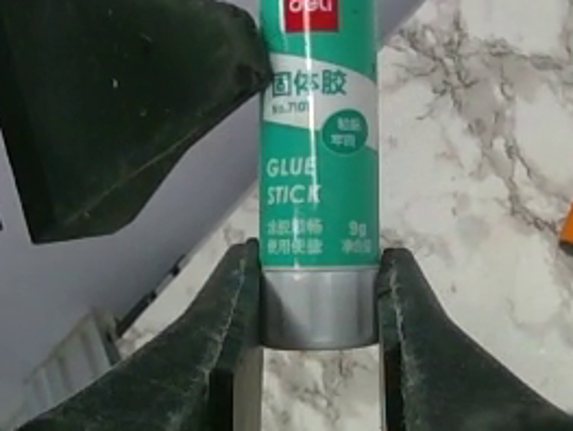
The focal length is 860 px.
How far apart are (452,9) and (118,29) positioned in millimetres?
533

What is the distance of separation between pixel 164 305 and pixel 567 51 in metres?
0.375

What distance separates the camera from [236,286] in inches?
4.98

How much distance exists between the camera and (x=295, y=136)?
12.9 centimetres

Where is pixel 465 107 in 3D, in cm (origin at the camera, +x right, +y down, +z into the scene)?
(12.5, -7.5, 58.7)

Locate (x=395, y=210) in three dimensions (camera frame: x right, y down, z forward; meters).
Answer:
(0.076, -0.004, 0.586)

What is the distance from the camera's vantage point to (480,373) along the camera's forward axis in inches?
3.54

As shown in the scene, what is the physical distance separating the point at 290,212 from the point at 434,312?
0.029 meters

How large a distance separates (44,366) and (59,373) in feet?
0.084

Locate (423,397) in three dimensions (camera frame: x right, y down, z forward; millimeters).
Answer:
(14, 18, 84)

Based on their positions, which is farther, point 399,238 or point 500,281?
point 399,238

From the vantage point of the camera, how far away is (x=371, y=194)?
13.2cm

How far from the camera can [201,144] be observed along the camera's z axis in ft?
2.346

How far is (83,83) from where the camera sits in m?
0.158

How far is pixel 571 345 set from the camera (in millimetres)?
453

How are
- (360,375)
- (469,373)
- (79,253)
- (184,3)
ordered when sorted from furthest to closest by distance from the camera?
1. (79,253)
2. (360,375)
3. (184,3)
4. (469,373)

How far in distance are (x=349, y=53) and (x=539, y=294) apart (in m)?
0.380

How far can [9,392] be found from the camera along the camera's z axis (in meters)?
0.792

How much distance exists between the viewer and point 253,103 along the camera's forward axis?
71.0cm

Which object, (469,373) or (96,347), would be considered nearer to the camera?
(469,373)

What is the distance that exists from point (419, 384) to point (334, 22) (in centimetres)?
6.4

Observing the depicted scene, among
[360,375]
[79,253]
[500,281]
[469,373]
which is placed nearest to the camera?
[469,373]
